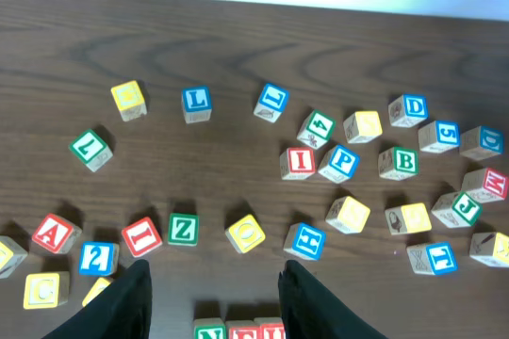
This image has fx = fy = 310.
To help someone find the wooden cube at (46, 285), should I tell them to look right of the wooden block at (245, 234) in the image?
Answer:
no
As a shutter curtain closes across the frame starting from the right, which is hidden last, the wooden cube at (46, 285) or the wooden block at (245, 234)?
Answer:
the wooden cube
